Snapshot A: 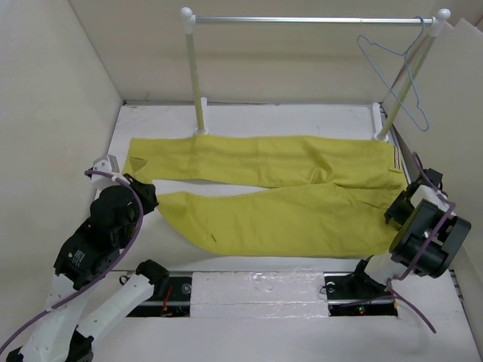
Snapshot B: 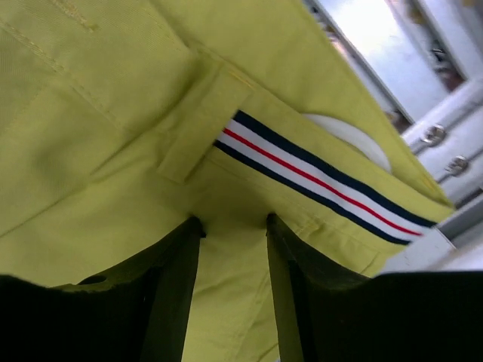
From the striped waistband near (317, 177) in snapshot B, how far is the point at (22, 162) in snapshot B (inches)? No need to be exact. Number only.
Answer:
5
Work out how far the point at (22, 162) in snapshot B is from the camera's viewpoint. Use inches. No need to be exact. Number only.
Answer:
5
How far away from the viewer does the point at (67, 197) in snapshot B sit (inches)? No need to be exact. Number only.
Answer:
5
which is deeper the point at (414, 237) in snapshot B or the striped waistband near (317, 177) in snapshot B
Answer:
point at (414, 237) in snapshot B
